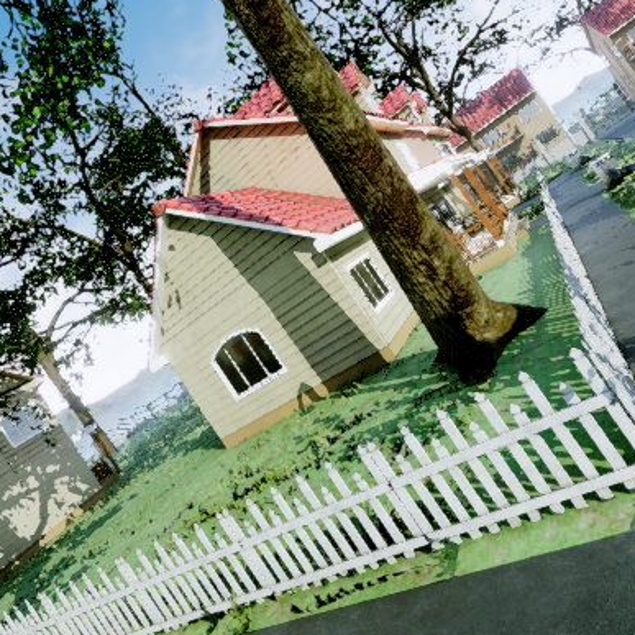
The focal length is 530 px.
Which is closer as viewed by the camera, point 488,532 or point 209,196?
point 488,532

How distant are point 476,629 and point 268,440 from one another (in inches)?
363

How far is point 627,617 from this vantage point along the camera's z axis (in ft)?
10.9

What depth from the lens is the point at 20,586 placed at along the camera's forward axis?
632 inches

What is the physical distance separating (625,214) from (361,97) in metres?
12.2

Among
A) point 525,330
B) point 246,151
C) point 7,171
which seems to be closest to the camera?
point 525,330

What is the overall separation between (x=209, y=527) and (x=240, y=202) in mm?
8675

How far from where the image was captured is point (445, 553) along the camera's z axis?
4.89 m

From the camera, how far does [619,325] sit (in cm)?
702

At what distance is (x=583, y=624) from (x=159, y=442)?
3042cm

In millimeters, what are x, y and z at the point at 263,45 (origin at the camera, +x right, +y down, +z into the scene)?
(-893, -4377, 8147)

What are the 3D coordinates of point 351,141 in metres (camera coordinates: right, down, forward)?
(0.51, -2.80, 8.25)

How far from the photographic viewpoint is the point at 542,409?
4.28 metres

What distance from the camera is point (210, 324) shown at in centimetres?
1429

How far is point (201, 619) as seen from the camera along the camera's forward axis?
6534 millimetres

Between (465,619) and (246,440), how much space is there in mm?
11209

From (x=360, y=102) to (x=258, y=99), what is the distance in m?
4.96

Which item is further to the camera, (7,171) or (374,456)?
(7,171)

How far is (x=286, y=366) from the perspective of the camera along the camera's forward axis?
13.8 meters

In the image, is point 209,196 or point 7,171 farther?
point 209,196

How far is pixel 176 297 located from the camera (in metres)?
14.5

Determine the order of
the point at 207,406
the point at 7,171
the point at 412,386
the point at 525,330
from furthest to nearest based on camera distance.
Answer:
the point at 207,406
the point at 7,171
the point at 412,386
the point at 525,330

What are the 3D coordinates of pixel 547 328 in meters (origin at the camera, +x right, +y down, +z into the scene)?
(3.50, 0.15, 8.46)
